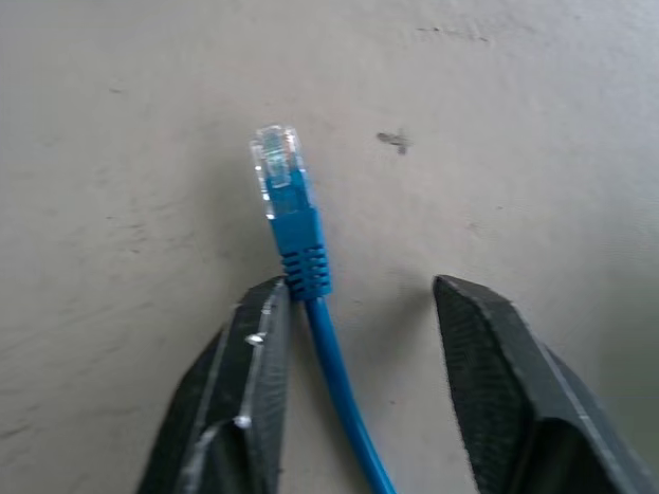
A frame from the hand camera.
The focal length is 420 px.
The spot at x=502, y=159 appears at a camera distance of 0.116 metres.
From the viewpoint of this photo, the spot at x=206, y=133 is 0.112 metres away.
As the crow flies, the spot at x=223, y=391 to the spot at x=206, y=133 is 0.075 metres.
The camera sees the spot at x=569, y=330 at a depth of 0.108 metres.
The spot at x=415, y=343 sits 0.103 metres from the camera.
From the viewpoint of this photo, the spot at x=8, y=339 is 0.097 metres away.
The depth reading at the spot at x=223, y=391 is 0.062 metres.
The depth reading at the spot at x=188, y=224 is 0.107 metres.
